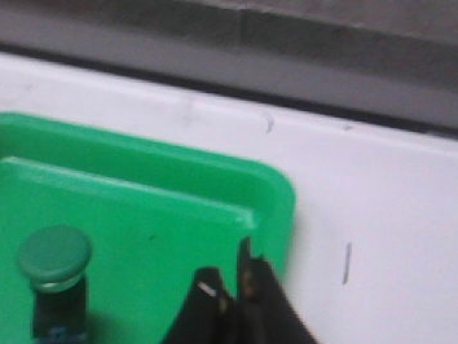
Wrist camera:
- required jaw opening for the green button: 37 millimeters.
